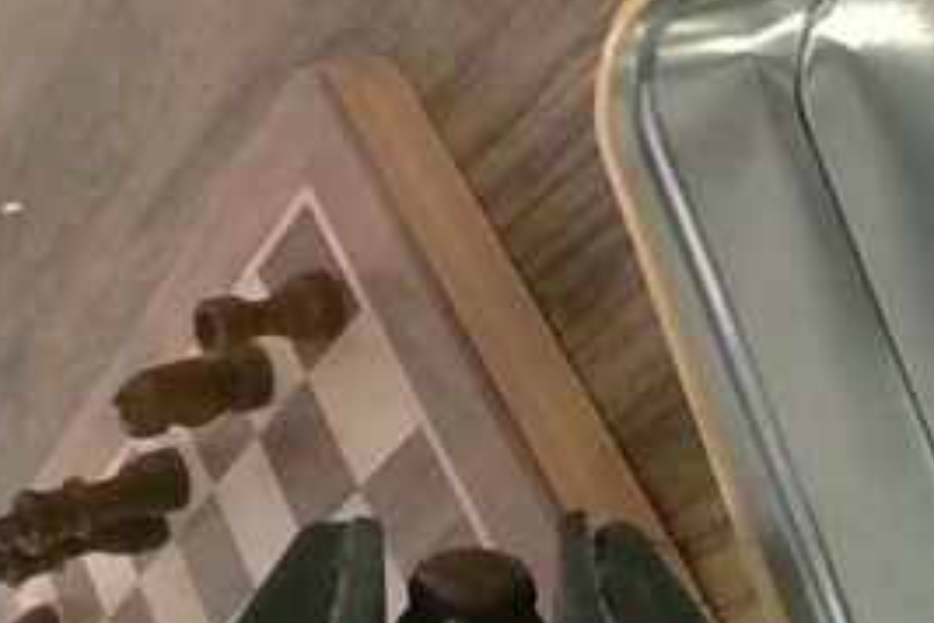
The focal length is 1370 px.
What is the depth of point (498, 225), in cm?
30.6
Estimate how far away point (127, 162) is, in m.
0.44
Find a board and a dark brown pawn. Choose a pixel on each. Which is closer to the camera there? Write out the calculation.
Board: pixel (442, 418), depth ≈ 28.8 cm
Dark brown pawn: pixel (169, 393), depth ≈ 31.8 cm
Compare the depths: 28.8 < 31.8
Closer: board
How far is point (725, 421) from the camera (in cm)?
19.5
